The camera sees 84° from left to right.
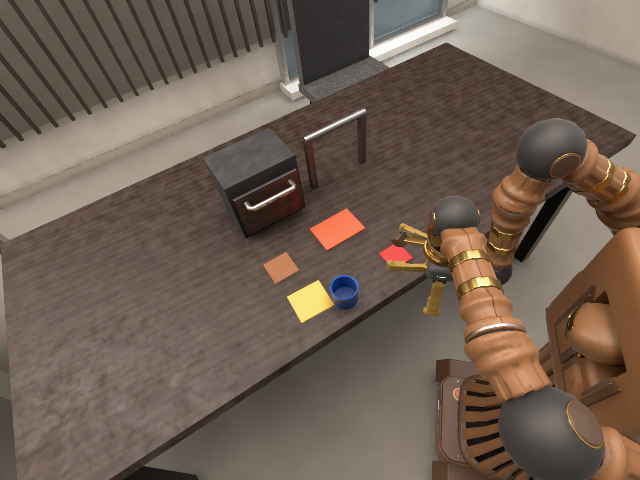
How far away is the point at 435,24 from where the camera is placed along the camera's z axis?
10.776 ft

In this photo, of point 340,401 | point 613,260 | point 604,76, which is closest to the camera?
point 613,260

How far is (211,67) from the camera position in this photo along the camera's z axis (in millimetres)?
2634

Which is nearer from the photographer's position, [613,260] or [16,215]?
[613,260]

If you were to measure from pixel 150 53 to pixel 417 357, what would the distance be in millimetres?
2403

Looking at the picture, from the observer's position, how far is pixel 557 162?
52.2cm

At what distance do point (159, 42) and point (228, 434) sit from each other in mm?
2307

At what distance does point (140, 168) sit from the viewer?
2.600m

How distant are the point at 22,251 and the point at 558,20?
13.204ft

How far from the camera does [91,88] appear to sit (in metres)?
2.246

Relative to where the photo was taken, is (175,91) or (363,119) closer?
(363,119)

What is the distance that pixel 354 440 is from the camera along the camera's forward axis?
1.446 meters

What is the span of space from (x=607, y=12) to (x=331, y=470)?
3659mm

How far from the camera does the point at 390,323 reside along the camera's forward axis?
172.2 centimetres

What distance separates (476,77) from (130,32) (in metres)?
2.004

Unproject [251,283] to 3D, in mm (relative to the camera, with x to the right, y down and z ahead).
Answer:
(-195, 124, 1019)

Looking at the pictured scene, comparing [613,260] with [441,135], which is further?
[441,135]

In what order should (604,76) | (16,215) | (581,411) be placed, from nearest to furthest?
(581,411) < (16,215) < (604,76)

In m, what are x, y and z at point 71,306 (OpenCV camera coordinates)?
(-0.717, 0.192, 1.033)

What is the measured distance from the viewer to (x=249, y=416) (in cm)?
153.8

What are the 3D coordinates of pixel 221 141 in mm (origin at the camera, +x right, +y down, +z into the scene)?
(-742, -742, 2695)

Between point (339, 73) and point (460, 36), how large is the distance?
1.807 meters

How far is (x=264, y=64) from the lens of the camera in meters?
2.838
